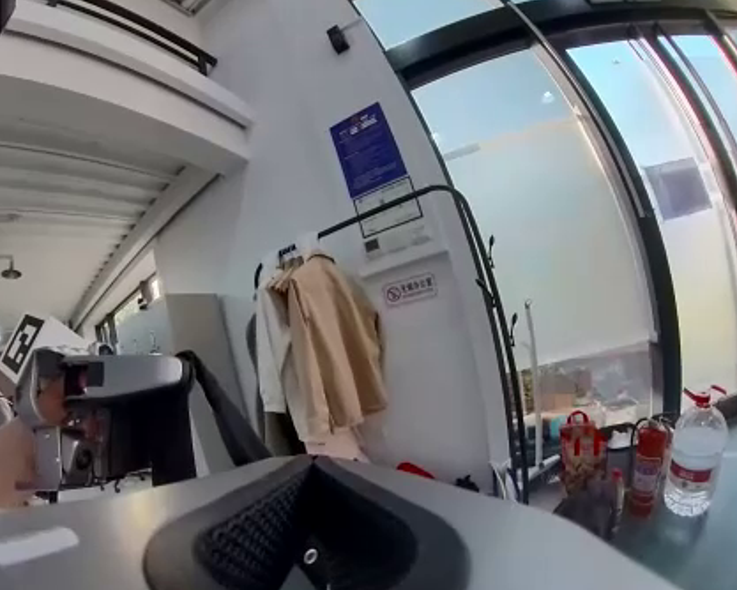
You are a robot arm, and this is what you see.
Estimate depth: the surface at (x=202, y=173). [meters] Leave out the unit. 1.701
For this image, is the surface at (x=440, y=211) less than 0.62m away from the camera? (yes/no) no
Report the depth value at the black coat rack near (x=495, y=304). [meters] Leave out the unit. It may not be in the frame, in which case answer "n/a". 0.928
